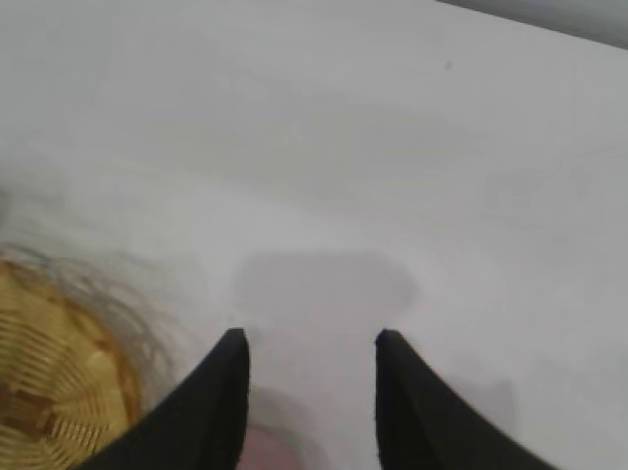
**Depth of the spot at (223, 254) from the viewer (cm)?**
24.6 cm

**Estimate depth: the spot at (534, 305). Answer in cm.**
23.7 cm

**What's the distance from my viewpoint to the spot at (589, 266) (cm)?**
23.9 cm

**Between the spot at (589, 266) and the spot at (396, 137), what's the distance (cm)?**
10.4 cm

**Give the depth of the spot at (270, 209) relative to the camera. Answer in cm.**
25.0 cm

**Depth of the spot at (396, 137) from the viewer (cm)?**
25.4 cm

